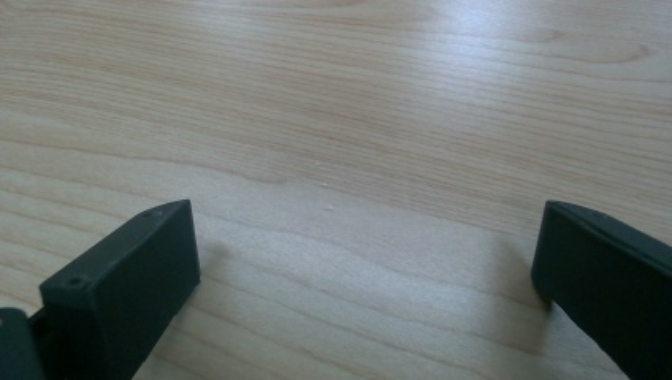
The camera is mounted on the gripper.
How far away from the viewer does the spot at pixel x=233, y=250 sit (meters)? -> Around 0.099 meters.
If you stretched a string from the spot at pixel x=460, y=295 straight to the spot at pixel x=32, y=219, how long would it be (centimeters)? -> Around 12.8 centimeters.
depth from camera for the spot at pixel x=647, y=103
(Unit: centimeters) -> Around 12.3 centimeters.
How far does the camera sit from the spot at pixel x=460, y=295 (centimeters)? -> Around 9.3 centimeters.
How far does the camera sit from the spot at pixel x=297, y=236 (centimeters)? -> Around 10.1 centimeters.
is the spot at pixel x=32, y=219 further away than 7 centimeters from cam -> Yes.
